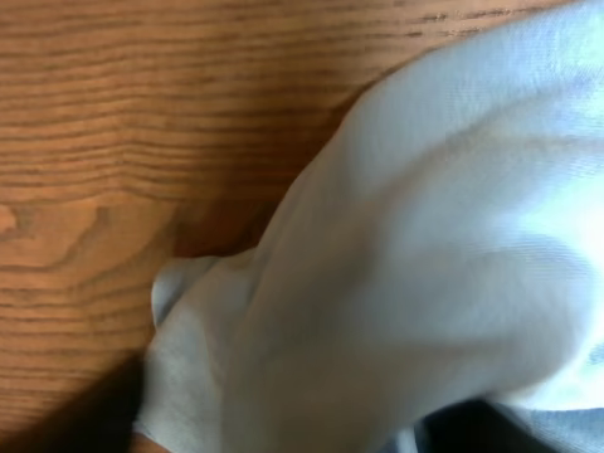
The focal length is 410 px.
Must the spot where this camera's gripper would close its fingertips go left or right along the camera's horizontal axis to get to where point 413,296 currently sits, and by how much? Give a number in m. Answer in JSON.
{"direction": "right", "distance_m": 0.031}

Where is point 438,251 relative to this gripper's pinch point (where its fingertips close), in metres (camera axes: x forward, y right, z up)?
(0.006, 0.038, 0.028)

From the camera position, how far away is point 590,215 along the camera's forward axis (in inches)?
4.05

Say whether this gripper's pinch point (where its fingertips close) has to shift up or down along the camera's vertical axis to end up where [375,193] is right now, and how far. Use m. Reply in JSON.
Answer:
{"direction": "up", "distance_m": 0.043}

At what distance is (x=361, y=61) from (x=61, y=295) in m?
0.142

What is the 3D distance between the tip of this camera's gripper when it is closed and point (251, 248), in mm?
55

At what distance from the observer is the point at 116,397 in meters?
0.076

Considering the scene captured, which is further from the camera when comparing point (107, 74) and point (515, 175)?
point (107, 74)

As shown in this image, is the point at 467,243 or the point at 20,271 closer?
the point at 467,243

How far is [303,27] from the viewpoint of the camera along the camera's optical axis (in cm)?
12.0

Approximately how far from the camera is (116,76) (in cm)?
13.1

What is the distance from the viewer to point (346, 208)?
4.46 inches

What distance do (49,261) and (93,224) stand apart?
0.088ft

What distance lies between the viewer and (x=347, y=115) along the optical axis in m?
0.122

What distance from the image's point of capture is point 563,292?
0.102 metres

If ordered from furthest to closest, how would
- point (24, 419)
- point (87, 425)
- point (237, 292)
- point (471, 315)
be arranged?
point (24, 419)
point (237, 292)
point (471, 315)
point (87, 425)

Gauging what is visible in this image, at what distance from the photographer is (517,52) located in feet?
0.353

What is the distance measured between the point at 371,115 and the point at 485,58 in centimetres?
3.2

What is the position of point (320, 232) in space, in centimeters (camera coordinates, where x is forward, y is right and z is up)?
(11.5, 0.5, -0.2)

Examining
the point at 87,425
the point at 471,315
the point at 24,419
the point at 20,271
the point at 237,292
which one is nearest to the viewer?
the point at 87,425

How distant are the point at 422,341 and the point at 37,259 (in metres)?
0.146

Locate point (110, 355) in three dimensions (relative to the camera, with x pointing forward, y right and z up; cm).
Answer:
(16.3, -7.9, -5.3)

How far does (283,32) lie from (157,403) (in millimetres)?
124

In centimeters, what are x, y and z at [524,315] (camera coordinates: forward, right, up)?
(9.8, 5.2, -2.1)

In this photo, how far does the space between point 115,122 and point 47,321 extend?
0.089 metres

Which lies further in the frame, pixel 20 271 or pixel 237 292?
pixel 20 271

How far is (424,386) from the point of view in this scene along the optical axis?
88mm
